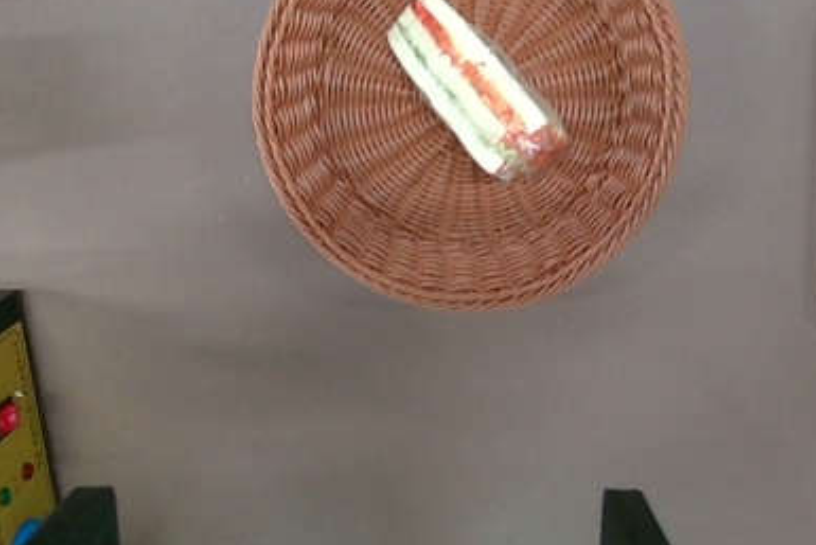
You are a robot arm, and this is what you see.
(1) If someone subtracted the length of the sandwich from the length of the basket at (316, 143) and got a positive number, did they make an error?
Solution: no
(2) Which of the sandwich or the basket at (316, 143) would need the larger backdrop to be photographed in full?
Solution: the basket
